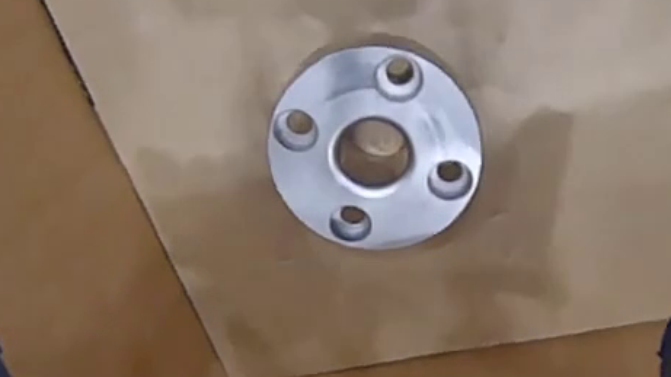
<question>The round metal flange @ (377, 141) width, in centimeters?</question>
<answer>5.5 cm</answer>
